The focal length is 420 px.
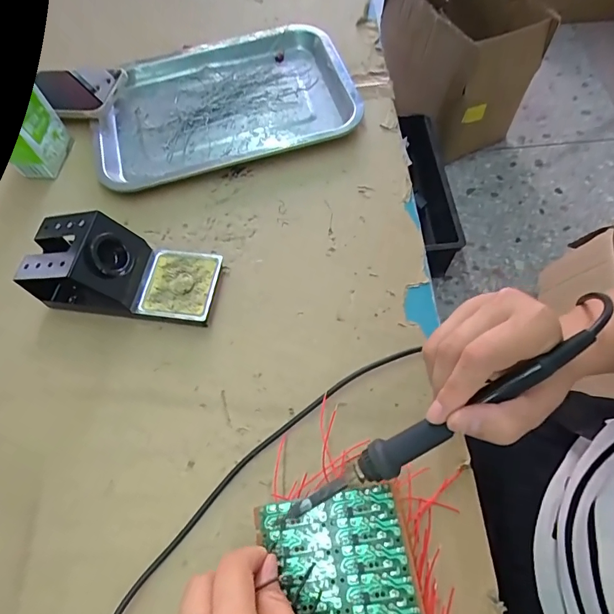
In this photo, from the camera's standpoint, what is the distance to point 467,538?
30.9 centimetres

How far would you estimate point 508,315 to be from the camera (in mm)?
236

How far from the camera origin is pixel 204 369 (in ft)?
1.244

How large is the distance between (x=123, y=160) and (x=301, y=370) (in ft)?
1.085

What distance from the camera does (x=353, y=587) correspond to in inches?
10.23

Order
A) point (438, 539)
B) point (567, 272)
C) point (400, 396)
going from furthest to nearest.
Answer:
point (567, 272) → point (400, 396) → point (438, 539)

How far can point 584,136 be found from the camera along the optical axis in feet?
4.882

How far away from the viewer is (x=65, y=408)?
37.7 cm

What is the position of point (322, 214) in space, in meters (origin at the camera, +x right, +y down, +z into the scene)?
(0.016, -0.098, 0.445)

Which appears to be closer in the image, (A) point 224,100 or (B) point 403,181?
(B) point 403,181

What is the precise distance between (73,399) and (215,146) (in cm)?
31.2

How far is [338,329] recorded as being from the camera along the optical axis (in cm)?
38.9

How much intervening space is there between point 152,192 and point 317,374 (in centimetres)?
28.3

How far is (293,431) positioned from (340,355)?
79 millimetres

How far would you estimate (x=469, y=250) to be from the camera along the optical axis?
128.1cm

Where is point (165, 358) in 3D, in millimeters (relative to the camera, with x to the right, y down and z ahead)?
(-130, 48, 387)

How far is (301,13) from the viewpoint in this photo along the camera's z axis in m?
0.638

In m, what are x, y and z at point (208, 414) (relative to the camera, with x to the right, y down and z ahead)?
(-0.085, 0.092, 0.361)

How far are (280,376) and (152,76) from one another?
1.470ft

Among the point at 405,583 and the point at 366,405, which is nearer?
the point at 405,583

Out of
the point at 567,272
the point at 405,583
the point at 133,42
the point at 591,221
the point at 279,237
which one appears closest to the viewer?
the point at 405,583

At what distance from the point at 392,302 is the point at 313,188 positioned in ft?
0.509

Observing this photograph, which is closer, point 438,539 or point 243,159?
point 438,539
